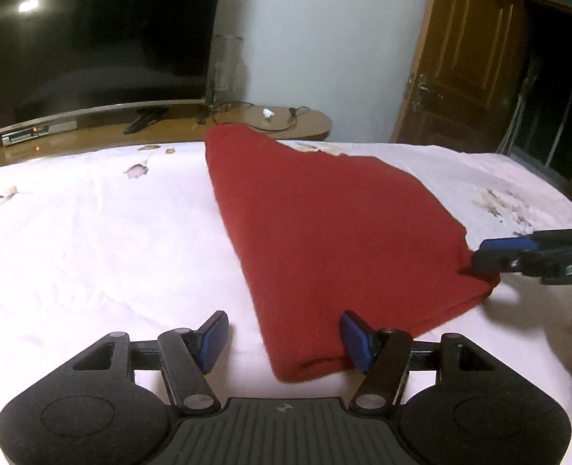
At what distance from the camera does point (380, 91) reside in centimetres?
123.1

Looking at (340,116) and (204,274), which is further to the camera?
(340,116)

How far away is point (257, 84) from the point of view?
102.9 centimetres

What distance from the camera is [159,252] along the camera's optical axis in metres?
0.191

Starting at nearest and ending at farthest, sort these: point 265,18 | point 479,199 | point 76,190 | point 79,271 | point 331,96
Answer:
point 79,271, point 76,190, point 479,199, point 265,18, point 331,96

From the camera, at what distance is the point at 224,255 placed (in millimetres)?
203

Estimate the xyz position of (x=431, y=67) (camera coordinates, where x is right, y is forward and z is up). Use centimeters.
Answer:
(66.7, 108.8, 76.5)

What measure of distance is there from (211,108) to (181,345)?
3.066ft

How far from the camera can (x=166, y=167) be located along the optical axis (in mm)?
304

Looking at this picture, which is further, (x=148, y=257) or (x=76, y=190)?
(x=76, y=190)

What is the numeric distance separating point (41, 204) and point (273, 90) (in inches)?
40.19

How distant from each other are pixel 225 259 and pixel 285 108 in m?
1.016

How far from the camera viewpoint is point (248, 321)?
0.521 feet

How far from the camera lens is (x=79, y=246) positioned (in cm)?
18.0

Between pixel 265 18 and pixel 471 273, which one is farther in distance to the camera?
pixel 265 18

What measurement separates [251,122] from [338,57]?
55.9 cm

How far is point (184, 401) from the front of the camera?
6.0 centimetres

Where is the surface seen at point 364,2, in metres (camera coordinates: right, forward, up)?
(0.328, 0.927, 0.973)

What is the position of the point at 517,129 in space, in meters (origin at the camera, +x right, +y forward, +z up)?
(2.394, 2.208, 1.091)

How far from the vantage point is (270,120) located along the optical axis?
89.2 centimetres

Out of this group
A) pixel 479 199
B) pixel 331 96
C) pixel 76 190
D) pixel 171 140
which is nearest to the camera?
pixel 76 190

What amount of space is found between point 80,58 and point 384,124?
1319mm

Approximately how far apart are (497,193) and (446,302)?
48.4 centimetres
